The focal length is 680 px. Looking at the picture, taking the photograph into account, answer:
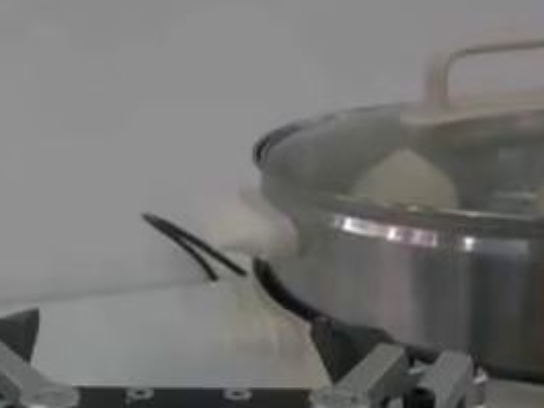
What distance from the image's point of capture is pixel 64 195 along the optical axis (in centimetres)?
69.6

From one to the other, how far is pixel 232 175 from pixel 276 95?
9.8 cm

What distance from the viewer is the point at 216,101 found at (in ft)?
2.35

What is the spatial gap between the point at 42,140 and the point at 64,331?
19.7 cm

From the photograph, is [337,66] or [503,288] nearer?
[503,288]

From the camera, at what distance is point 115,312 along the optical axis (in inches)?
27.49

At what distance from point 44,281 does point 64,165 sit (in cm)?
13.4

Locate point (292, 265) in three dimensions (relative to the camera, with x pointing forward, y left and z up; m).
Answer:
(0.383, -0.009, -0.033)

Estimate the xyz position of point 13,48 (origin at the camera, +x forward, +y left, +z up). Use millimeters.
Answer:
(637, 259, 156)

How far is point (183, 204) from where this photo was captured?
0.74 metres

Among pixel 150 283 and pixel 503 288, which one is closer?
pixel 503 288

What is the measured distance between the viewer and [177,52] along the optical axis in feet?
2.25

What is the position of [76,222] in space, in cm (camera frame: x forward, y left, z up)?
(70.9, 21.1, -2.0)

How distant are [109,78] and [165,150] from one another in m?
0.10

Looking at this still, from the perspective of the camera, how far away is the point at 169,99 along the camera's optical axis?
0.70 m

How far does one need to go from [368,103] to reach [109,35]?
290 millimetres

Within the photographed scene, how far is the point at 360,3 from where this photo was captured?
725 millimetres

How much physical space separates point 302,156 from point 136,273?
1.197 ft

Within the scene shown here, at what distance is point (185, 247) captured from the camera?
75.2 centimetres

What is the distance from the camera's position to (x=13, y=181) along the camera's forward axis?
0.68 meters
